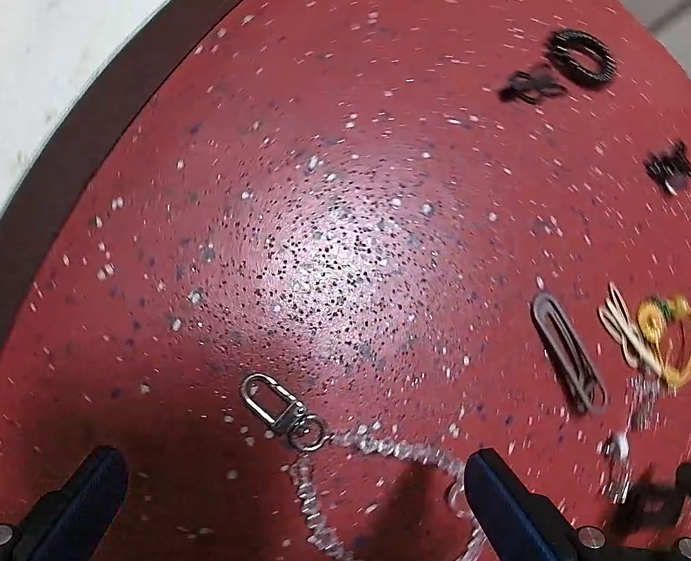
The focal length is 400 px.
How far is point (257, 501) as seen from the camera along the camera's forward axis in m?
0.12

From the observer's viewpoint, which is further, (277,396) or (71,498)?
(277,396)

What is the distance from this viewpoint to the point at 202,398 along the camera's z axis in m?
0.12

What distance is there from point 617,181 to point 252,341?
0.674ft

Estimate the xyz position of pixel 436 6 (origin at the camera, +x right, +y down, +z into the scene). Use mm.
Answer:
(52, -144, 173)

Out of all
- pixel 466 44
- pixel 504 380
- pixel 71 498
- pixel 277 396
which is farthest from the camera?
pixel 466 44

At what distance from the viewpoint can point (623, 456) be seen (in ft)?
0.48

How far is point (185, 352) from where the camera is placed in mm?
119

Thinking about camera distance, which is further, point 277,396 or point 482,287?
point 482,287

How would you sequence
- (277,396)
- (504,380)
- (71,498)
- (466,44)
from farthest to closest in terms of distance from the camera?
(466,44) > (504,380) > (277,396) > (71,498)

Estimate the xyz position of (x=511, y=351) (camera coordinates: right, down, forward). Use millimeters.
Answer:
(65, 26, 147)

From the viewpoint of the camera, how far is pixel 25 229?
3.69 inches

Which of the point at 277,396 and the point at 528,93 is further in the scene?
the point at 528,93

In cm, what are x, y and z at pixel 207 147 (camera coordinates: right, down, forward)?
(-4.7, -4.8, 13.2)

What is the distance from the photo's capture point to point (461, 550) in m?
0.13

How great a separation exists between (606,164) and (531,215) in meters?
0.08

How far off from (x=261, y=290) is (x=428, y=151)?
84 mm

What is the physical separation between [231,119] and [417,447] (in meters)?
0.13

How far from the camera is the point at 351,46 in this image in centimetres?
15.4

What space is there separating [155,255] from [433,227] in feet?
0.32

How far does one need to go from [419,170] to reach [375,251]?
0.126 ft

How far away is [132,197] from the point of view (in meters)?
0.12

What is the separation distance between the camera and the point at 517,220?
0.16 metres
